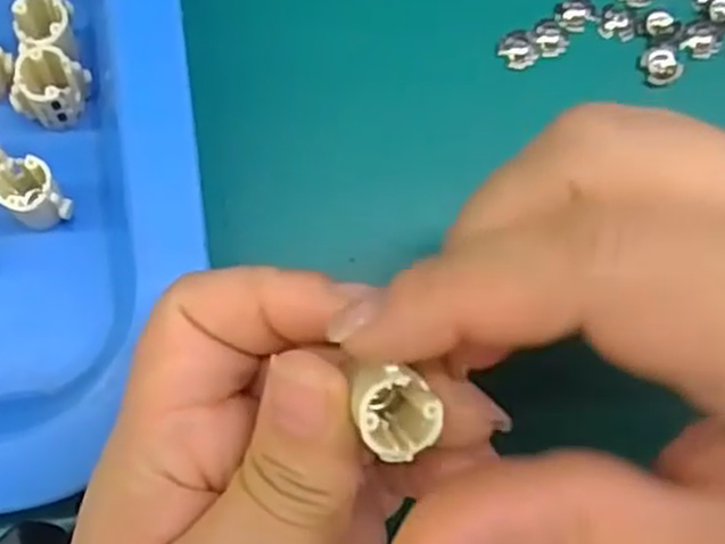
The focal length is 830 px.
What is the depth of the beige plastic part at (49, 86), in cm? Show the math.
Endpoints: (49, 44), (49, 128)
Physical size ~ 2.2 cm
Size in the image = 128 - 44 = 84 px
Depth = focal length * physical size / size in the image = 830 * 2.2 / 84 = 21.7 cm
